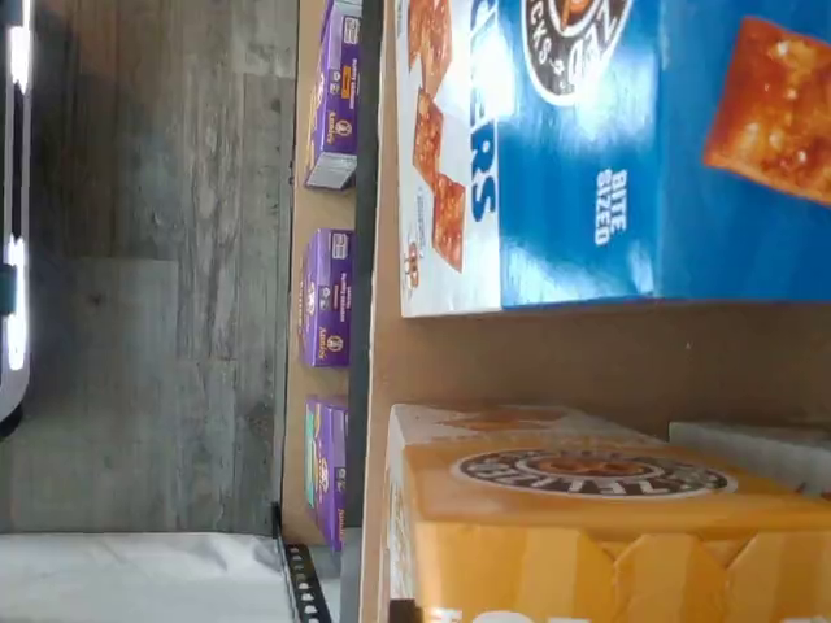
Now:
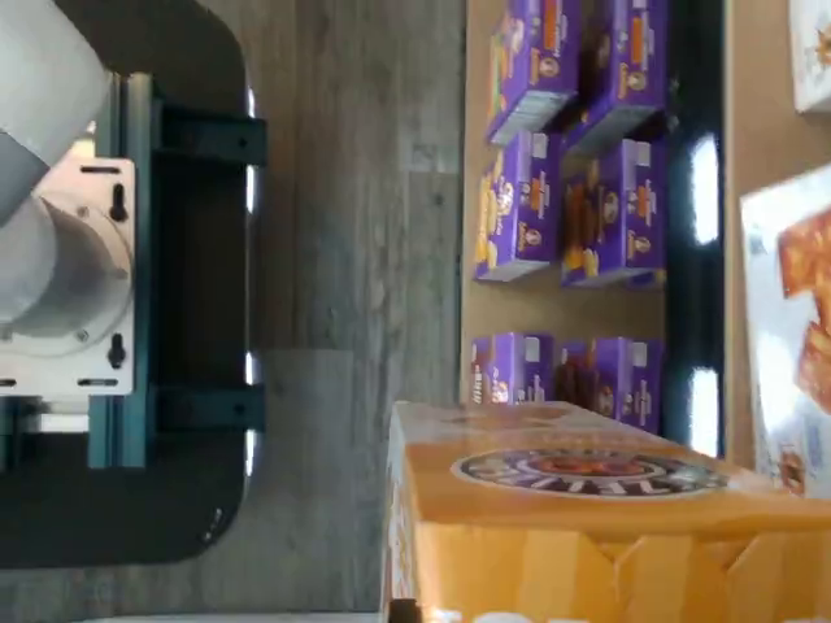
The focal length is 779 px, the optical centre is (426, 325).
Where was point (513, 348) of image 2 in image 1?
[319, 242]
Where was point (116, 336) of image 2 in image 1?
out of view
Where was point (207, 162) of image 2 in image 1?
out of view
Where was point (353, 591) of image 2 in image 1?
[176, 510]
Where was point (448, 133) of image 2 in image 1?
[287, 34]
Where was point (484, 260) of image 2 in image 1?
[309, 161]
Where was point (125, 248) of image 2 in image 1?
out of view
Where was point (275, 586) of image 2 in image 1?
[91, 504]
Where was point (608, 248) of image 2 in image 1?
hidden
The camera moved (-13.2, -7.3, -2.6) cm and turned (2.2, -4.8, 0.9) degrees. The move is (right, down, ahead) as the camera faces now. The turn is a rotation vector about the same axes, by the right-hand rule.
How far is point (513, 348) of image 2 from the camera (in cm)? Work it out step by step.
In image 1: (319, 242)
Lens distortion: small
Corrected for the turn = (319, 242) rotated by (-2.2, 4.8, -0.9) degrees = (384, 274)
Parallax in x = 384 - 513 = -129 px
Pixels from centre = 384 - 426 = -42 px
Depth = (focal length · move right - pixels from centre · move ahead) / parallax = (779 · (-13.2) - (-42) · (-2.6)) / (-129) = (-10282.8 - 109.2) / (-129) = -10392 / (-129) = 80.6 cm
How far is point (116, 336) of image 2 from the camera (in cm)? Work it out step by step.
In image 1: out of view, so can't triangulate
Estimated depth ≈ 62.7 cm
